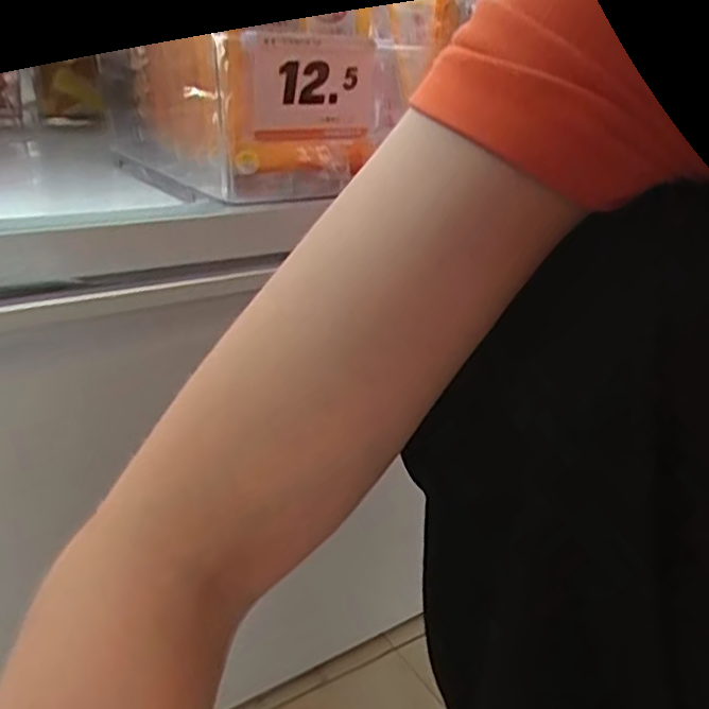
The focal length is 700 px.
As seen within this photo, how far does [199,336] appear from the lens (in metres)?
0.426

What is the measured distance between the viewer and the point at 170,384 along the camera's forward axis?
432 millimetres

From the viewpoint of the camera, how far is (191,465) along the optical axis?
8.09 inches

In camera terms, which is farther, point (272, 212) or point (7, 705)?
point (272, 212)

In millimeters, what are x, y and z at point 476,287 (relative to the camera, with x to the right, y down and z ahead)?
(34, -19, 192)

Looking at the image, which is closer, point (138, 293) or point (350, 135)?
point (138, 293)

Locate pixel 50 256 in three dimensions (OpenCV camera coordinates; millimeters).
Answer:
(-158, -51, 362)

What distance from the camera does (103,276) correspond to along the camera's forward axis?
39.2cm

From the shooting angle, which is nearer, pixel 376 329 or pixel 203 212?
pixel 376 329

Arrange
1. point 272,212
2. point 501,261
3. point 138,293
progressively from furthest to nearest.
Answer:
point 272,212 > point 138,293 > point 501,261

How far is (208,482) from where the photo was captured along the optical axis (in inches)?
7.97

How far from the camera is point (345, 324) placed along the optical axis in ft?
0.639

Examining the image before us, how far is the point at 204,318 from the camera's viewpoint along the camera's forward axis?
42.3cm

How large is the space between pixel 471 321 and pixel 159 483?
0.338 feet

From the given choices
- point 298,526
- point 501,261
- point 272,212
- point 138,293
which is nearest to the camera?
point 501,261

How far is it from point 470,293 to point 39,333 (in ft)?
0.892

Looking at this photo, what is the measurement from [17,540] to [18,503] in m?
0.027

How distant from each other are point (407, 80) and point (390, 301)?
0.359 metres

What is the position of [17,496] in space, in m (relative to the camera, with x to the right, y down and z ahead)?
(-0.204, 0.086, 0.422)

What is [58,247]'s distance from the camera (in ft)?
1.212

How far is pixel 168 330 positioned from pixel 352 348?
249 millimetres

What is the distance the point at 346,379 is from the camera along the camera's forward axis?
195 mm
